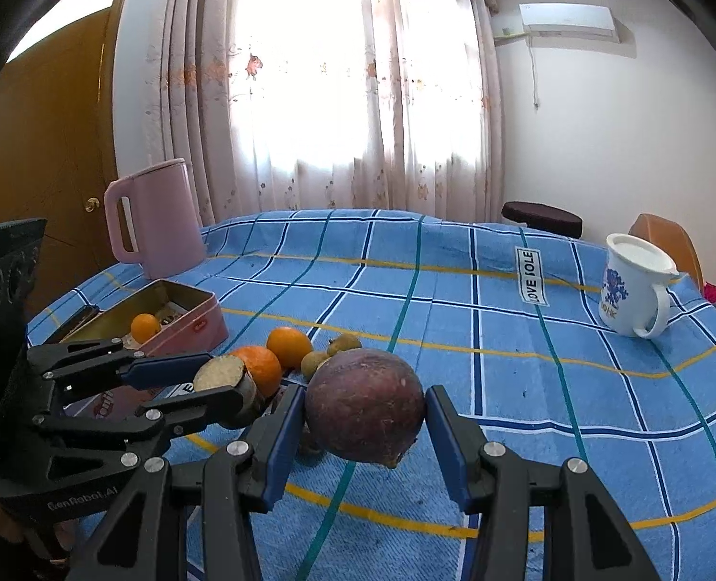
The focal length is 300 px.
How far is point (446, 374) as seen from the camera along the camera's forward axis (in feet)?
0.70

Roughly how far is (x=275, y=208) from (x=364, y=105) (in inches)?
27.05

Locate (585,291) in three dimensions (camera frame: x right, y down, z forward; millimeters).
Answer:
(298, -6, 302)

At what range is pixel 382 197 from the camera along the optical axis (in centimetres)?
144.6

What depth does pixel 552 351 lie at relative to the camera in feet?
0.73

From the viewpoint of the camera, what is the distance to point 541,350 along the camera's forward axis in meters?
0.23

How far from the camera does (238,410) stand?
13.0 centimetres

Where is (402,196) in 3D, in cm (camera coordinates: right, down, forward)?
(23.9, -52.3, 155.2)

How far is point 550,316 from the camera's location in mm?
276

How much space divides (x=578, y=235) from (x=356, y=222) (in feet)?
6.05

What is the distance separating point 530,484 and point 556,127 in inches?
101.19

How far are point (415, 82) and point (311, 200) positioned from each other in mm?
967

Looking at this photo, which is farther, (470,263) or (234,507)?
(470,263)

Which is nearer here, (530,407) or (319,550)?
(319,550)

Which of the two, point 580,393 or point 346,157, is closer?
point 580,393

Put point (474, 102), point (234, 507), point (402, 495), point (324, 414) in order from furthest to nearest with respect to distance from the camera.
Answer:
point (474, 102)
point (402, 495)
point (324, 414)
point (234, 507)

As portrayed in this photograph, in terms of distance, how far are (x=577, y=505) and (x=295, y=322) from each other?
0.28 m

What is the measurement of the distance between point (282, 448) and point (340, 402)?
2.7cm

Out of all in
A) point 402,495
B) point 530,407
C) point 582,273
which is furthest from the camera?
point 582,273

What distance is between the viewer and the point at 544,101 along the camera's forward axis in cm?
161.7

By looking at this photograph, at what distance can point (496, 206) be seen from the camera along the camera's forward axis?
213.6cm

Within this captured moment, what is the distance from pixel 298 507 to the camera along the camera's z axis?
126mm

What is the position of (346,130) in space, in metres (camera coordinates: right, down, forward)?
(-0.056, -0.780, 1.278)
